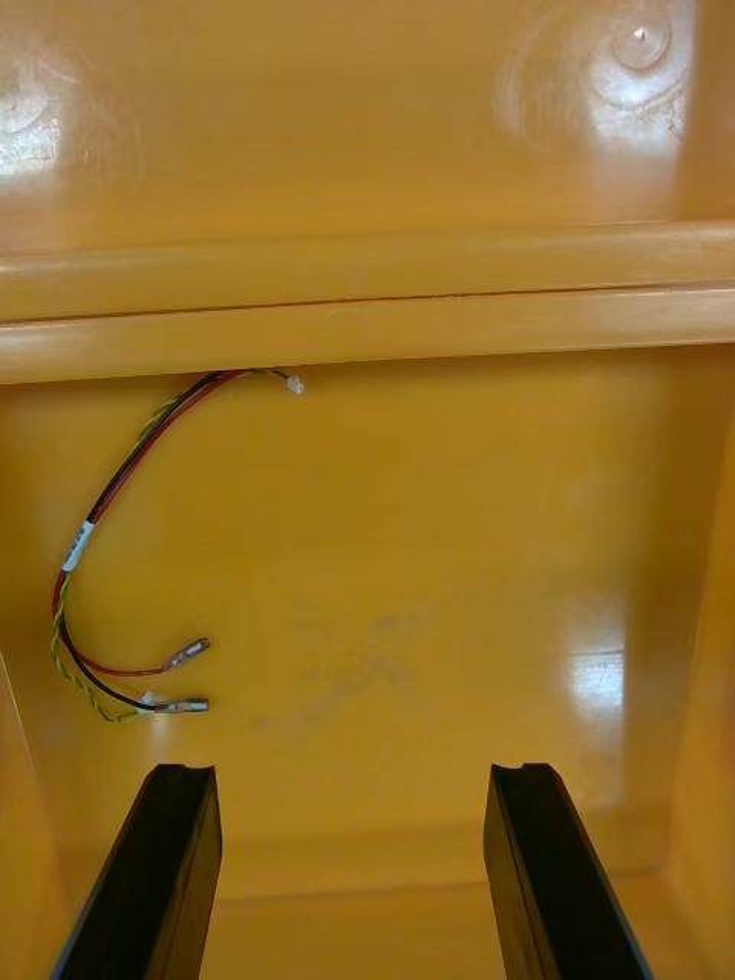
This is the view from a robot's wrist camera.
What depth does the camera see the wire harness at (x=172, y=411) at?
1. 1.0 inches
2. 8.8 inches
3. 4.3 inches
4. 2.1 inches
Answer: 2
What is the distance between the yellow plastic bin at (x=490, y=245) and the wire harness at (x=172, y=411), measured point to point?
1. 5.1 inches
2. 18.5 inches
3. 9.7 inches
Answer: 1
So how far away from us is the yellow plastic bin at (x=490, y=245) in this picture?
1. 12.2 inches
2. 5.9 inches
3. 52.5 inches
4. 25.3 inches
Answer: 2
